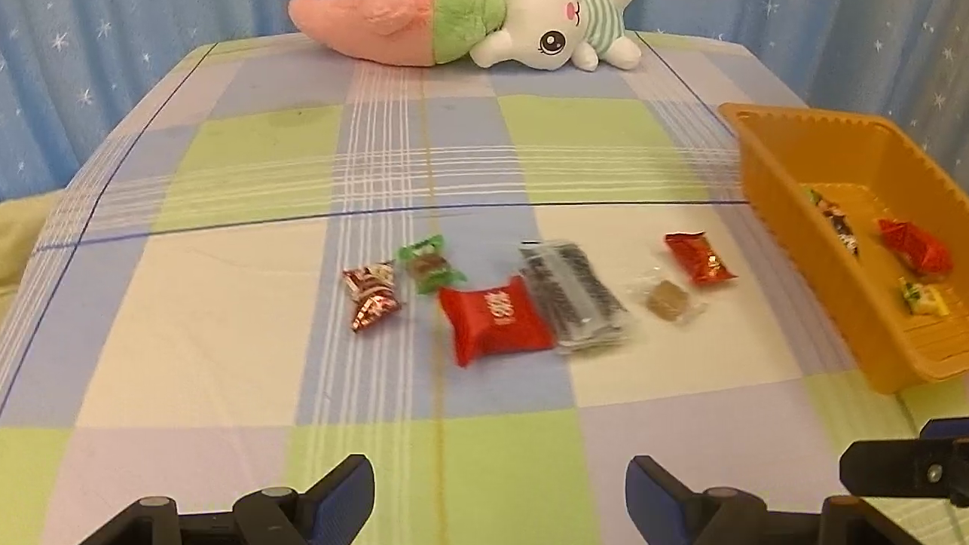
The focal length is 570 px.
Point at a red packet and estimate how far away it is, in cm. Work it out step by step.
Location: (689, 247)
Edges: (679, 232), (717, 283)
Span in the image = sqrt((717 - 679)**2 + (283 - 232)**2) = 64 px
Actual span ~ 4.3 cm
Depth = focal length * actual span / span in the image = 570 * 4.3 / 64 = 38.3 cm
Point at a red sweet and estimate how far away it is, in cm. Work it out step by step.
Location: (497, 319)
Edges: (490, 290), (503, 352)
Span in the image = sqrt((503 - 490)**2 + (352 - 290)**2) = 63 px
Actual span ~ 3.5 cm
Depth = focal length * actual span / span in the image = 570 * 3.5 / 63 = 31.7 cm
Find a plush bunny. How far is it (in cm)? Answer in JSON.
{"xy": [555, 19], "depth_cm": 52.2}
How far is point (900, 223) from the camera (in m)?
0.385
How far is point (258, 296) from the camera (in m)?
0.339
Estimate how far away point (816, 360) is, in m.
0.322
